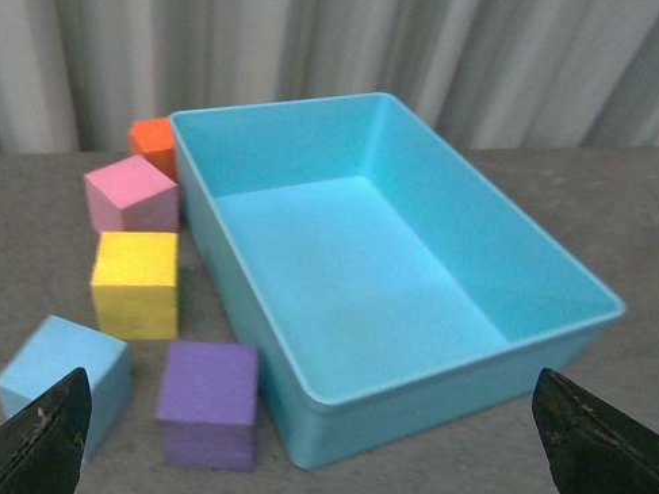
<question>Which would more easily pass through a narrow gap, the turquoise bin seen at <399, 295> or the yellow cube seen at <135, 286>?
(A) the yellow cube
(B) the turquoise bin</question>
<answer>A</answer>
<question>If someone assumed the yellow cube seen at <135, 286> was exactly as large as the turquoise bin seen at <399, 295>, would they overestimate or underestimate the size of the yellow cube seen at <135, 286>?
(A) underestimate
(B) overestimate</question>
<answer>B</answer>
<question>Suppose the yellow cube seen at <135, 286> gets bumped rightward in the photo. Does that move it toward the centre?
(A) yes
(B) no</question>
<answer>A</answer>
